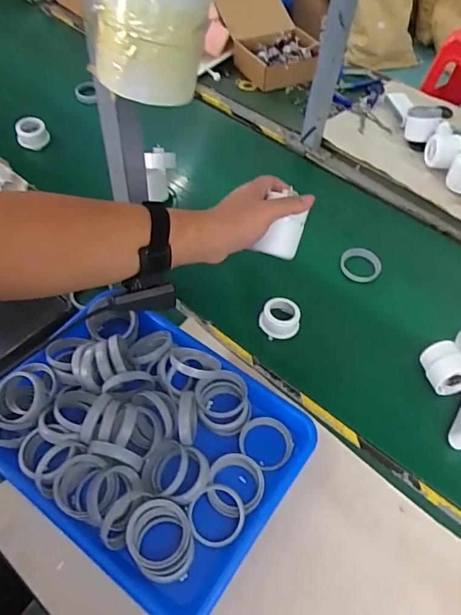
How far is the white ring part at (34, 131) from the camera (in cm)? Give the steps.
Opposite edges: (15, 134), (50, 134)
Actual span ~ 6.4 cm
Apparent span = 50 - 15 = 35 px
Focal length ~ 470 px
Distance = focal length * actual span / apparent span = 470 * 6.4 / 35 = 85.9 cm
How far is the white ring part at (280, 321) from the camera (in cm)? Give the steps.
Opposite edges: (279, 297), (279, 340)
Actual span ~ 5.8 cm
Apparent span = 340 - 297 = 43 px
Distance = focal length * actual span / apparent span = 470 * 5.8 / 43 = 63.4 cm
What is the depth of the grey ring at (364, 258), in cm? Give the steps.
Opposite edges: (339, 265), (381, 265)
Actual span ~ 6.4 cm
Apparent span = 381 - 339 = 42 px
Distance = focal length * actual span / apparent span = 470 * 6.4 / 42 = 71.6 cm
